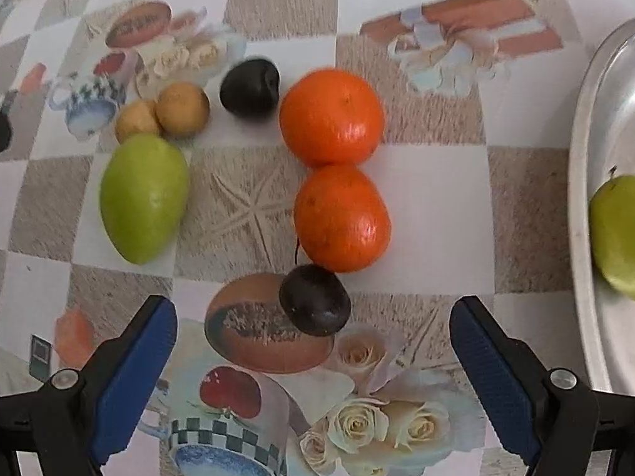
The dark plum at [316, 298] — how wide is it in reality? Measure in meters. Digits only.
0.021

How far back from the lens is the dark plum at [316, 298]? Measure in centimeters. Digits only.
12.3

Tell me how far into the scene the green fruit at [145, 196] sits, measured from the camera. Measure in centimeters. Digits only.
13.8

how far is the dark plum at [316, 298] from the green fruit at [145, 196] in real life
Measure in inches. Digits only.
2.9

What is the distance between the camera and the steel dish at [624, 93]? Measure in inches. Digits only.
5.1

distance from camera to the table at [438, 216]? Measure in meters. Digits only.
0.143

